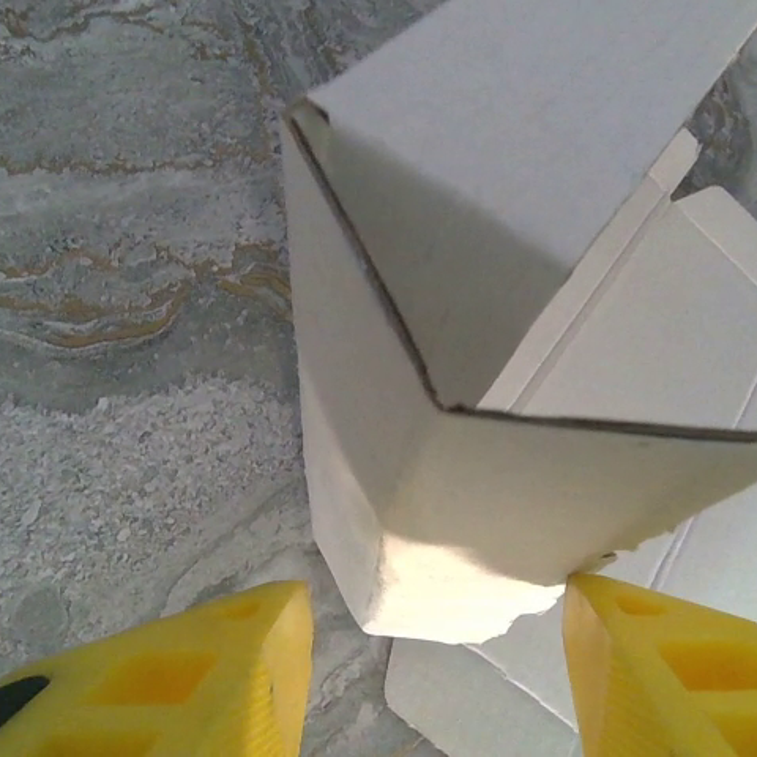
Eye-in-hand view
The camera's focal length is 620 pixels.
fingertip-to-box at column 544, row 190 displacement (inches; use signs: + is left and up and forward) = -0.4, +2.5, -0.6
